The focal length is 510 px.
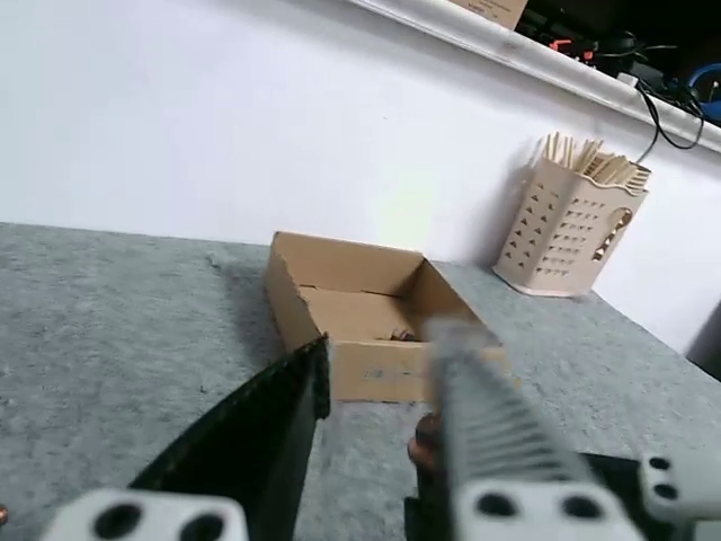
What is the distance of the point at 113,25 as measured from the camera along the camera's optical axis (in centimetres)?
37.1

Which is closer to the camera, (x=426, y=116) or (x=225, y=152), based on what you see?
(x=225, y=152)

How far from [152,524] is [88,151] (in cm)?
40.6

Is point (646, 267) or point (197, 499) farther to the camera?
point (646, 267)

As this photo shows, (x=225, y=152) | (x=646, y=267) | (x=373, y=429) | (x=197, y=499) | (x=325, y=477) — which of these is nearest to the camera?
(x=197, y=499)

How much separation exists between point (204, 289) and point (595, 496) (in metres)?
0.37

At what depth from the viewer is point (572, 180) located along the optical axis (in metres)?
0.59

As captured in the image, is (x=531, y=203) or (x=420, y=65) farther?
(x=531, y=203)

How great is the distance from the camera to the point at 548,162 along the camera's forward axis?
62.1 centimetres

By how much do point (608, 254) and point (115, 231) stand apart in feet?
1.94

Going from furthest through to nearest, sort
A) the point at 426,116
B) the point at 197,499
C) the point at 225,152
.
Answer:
the point at 426,116 > the point at 225,152 > the point at 197,499

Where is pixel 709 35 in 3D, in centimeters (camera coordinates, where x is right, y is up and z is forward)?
(60.5, 41.0, 87.4)

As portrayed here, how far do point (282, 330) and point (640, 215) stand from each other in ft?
2.08

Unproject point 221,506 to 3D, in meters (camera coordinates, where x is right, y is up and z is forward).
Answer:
(-0.020, -0.034, 0.074)

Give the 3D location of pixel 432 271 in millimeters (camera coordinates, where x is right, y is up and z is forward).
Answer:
(68, 1, 479)

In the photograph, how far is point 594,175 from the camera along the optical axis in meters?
0.66

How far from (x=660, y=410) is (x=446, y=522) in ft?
1.61

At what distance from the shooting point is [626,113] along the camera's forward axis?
0.66 m

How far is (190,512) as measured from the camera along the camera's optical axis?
2.85 inches

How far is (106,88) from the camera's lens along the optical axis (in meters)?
0.39

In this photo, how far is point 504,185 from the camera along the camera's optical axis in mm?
634

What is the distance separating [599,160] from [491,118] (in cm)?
18.6

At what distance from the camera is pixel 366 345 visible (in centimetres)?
31.7
